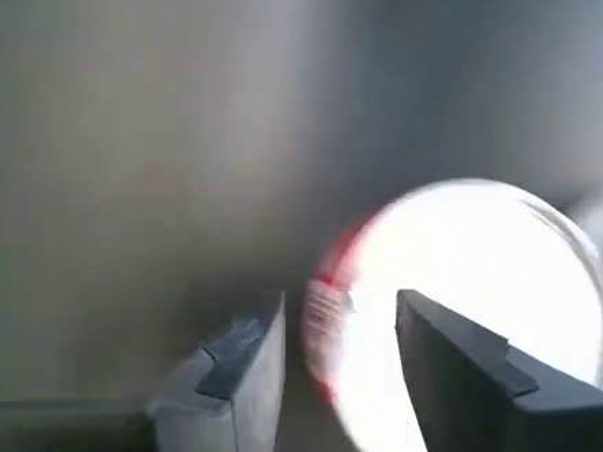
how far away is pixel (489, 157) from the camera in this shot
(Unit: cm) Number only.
15.6
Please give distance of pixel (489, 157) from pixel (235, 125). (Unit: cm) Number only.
8.8
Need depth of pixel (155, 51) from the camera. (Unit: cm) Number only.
13.9
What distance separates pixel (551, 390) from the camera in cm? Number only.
6.0
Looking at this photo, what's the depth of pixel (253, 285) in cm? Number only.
13.8
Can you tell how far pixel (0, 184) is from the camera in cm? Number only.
12.9
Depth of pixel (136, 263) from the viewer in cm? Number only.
13.3
